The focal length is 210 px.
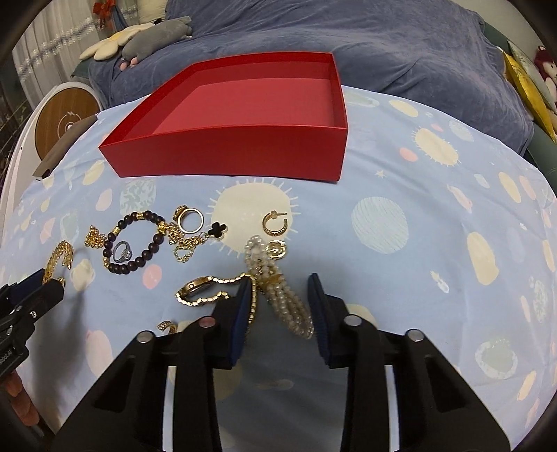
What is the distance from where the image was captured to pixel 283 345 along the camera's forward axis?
0.11 m

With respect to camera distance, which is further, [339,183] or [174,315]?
[339,183]

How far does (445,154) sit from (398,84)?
21.40 inches

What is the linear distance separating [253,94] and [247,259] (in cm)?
24.4

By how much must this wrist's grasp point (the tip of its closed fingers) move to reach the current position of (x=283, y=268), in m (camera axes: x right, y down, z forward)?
(0.002, -0.010, 0.003)

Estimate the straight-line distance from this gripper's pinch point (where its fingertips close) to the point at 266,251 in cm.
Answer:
2.3

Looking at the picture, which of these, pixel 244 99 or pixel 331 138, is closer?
pixel 331 138

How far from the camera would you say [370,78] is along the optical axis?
52.7 centimetres

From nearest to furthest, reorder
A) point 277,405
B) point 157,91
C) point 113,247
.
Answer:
point 277,405 → point 113,247 → point 157,91

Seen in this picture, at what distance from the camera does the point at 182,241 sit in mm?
146

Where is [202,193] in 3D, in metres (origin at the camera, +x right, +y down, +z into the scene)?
(-0.063, -0.027, 0.167)

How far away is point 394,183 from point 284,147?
0.10 m

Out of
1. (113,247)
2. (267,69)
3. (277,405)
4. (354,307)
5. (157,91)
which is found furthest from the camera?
(267,69)

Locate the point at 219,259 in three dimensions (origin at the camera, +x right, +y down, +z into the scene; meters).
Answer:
(-0.039, 0.022, 0.138)

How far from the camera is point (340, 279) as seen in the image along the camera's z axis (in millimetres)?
126

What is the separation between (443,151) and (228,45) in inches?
31.52

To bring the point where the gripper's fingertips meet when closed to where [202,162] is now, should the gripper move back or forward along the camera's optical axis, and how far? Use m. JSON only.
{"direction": "forward", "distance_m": 0.034}

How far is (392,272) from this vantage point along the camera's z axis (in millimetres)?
124

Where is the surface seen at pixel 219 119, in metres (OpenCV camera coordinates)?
(-0.073, -0.130, 0.232)

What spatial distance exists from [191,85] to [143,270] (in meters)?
0.32

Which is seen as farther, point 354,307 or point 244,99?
point 244,99

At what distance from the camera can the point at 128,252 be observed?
0.14 metres

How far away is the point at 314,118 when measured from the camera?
0.704 feet

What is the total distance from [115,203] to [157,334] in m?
0.14

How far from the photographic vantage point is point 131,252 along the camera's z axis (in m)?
0.14

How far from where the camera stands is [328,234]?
142mm

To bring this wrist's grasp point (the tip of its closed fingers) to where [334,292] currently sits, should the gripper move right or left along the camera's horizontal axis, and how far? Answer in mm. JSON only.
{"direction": "right", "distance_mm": 32}
